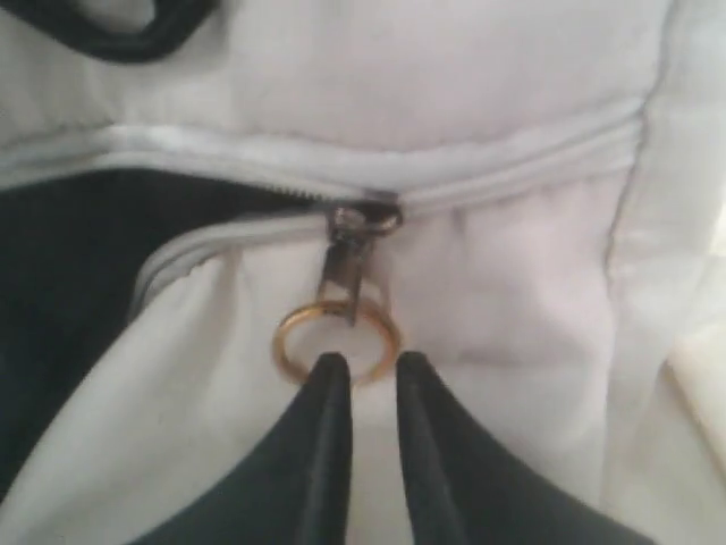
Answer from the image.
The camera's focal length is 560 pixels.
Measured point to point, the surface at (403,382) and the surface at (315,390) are 1.6 cm apart.
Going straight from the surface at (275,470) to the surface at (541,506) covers 3.4 cm.
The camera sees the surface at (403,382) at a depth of 10.3 cm.
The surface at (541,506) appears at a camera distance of 6.5 cm.
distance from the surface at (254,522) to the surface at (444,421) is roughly 3.5 cm
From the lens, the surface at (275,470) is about 7.6 cm away.
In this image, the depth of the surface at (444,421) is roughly 8.8 cm.
